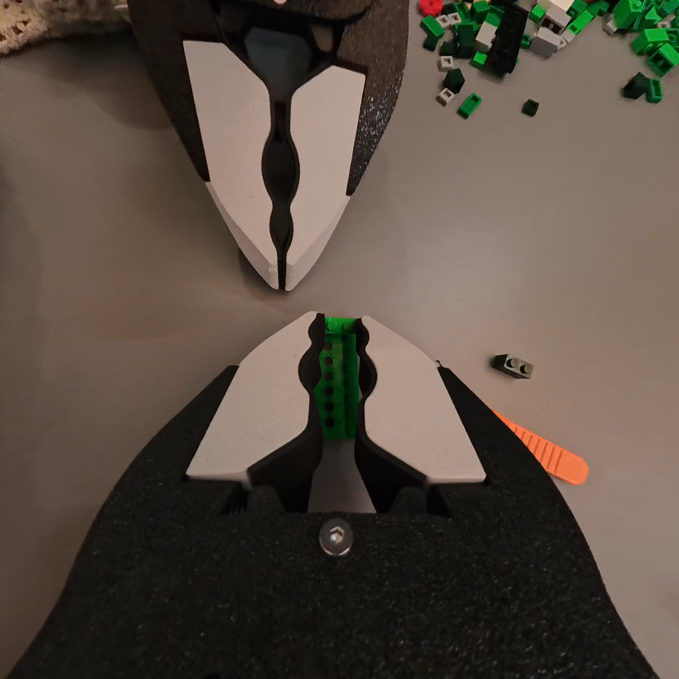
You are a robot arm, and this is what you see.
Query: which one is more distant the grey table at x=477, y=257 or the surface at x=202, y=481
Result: The grey table at x=477, y=257
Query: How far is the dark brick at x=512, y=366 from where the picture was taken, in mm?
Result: 152 millimeters
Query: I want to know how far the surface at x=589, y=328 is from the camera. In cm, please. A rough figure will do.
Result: 17 centimeters
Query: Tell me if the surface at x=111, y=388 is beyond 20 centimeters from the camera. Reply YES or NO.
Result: NO
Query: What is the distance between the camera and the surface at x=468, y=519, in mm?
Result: 56 millimeters
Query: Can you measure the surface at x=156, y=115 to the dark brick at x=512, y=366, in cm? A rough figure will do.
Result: 25 centimeters
